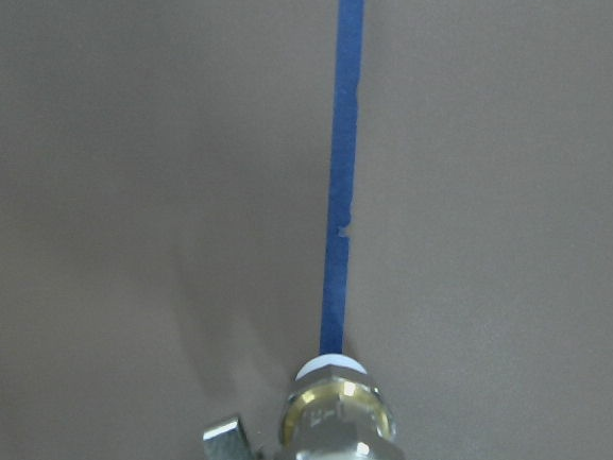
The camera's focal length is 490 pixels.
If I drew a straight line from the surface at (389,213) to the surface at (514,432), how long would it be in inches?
4.7in.
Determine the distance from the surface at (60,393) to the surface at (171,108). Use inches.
5.4in.
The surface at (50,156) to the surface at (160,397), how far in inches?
4.5in.
